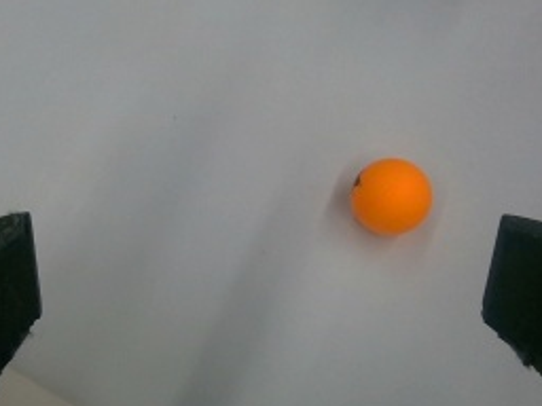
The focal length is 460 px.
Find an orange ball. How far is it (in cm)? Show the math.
Location: (390, 195)
Endpoints: (350, 196), (432, 196)
Apparent span = 432 - 350 = 82 px
Real span ≈ 4.0 cm
Distance from the camera = focal length × real span / apparent span = 460 × 4.0 / 82 = 22.4 cm
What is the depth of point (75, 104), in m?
0.311
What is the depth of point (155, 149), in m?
0.292
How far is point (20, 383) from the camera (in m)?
0.246
